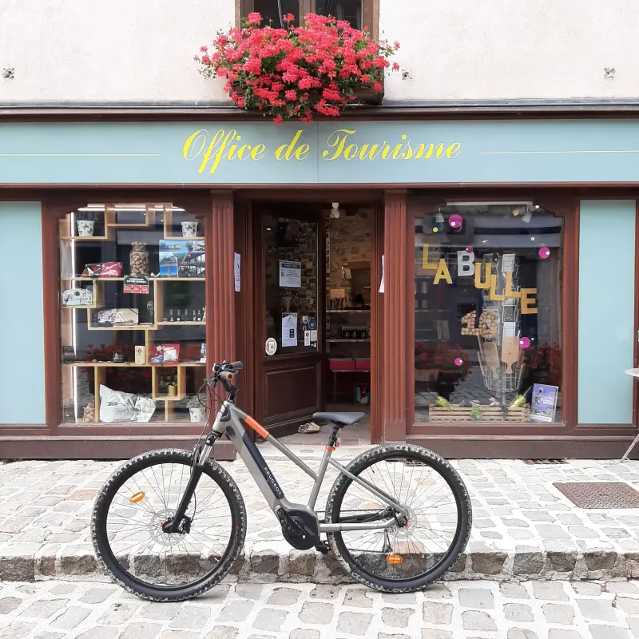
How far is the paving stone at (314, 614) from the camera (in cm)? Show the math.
Endpoints: (299, 613), (332, 615)
True size ~ 19.9 cm
Size in pixels = sqrt((332 - 299)**2 + (615 - 613)**2) = 33 px
Focal length ~ 570 px
Depth = focal length * true size / size in pixels = 570 * 19.9 / 33 = 343.7 cm
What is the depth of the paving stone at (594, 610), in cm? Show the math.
Endpoints: (578, 607), (614, 611)
True size ~ 21.6 cm
Size in pixels = sqrt((614 - 578)**2 + (611 - 607)**2) = 36 px
Depth = focal length * true size / size in pixels = 570 * 21.6 / 36 = 342.0 cm
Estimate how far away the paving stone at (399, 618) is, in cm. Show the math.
Endpoints: (382, 611), (413, 612)
True size ~ 18.3 cm
Size in pixels = sqrt((413 - 382)**2 + (612 - 611)**2) = 31 px
Depth = focal length * true size / size in pixels = 570 * 18.3 / 31 = 336.5 cm
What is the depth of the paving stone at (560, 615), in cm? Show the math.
Endpoints: (542, 613), (574, 615)
True size ~ 19.2 cm
Size in pixels = sqrt((574 - 542)**2 + (615 - 613)**2) = 32 px
Depth = focal length * true size / size in pixels = 570 * 19.2 / 32 = 342.0 cm
